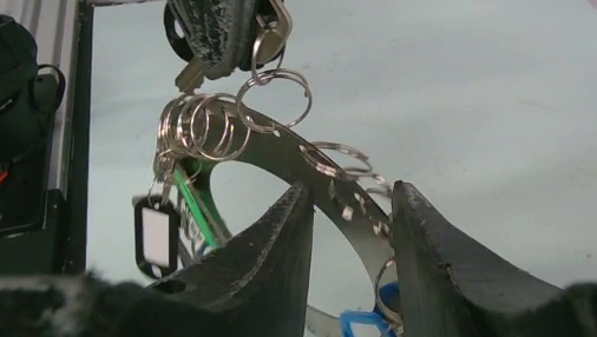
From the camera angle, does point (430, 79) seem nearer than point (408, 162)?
No

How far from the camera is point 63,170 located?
50.4cm

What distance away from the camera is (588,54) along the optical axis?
0.635 metres

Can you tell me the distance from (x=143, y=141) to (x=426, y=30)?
0.388 m

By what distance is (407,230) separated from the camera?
0.107 metres

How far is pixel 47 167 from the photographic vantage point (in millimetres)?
497

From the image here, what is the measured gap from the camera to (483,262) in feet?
0.279

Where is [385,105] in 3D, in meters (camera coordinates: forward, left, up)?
(0.567, -0.099, 0.072)

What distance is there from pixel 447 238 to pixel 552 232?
424 mm

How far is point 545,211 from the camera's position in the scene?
1.565 ft

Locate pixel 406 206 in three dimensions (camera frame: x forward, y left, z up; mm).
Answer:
(118, -25, -9)

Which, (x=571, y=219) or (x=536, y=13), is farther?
(x=536, y=13)

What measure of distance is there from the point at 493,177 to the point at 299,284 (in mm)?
444

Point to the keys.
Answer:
[360, 335]

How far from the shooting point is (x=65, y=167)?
0.509 meters

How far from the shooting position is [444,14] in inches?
26.99

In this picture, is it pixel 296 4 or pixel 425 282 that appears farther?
pixel 296 4

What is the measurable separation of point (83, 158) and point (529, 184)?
0.445m
